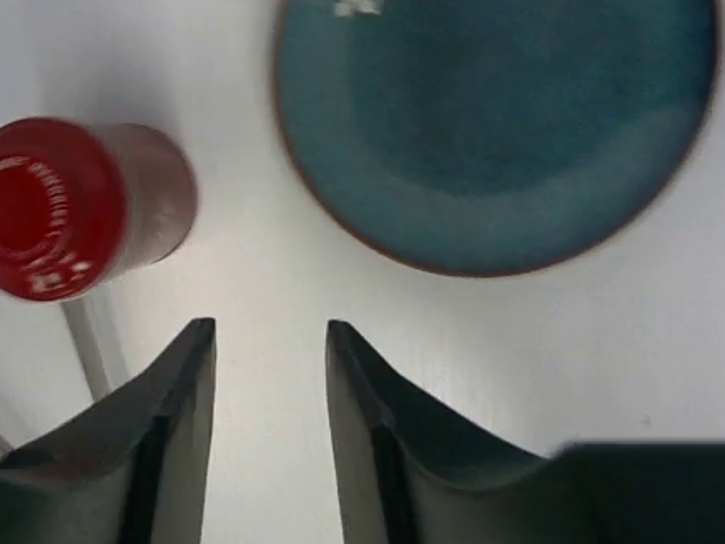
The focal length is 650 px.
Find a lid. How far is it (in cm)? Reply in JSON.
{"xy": [40, 193], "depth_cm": 27.5}
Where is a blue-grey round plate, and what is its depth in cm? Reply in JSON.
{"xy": [498, 42], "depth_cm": 33.6}
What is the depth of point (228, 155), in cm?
38.1
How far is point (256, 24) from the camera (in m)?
0.367
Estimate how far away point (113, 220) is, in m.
0.287
